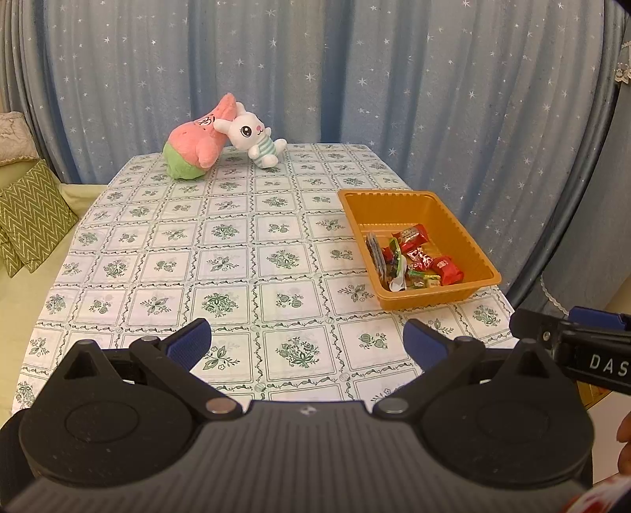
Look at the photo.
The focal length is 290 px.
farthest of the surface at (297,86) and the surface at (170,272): The surface at (297,86)
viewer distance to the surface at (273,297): 42.6 centimeters
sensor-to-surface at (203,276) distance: 45.0 centimeters
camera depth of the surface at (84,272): 42.2 centimeters
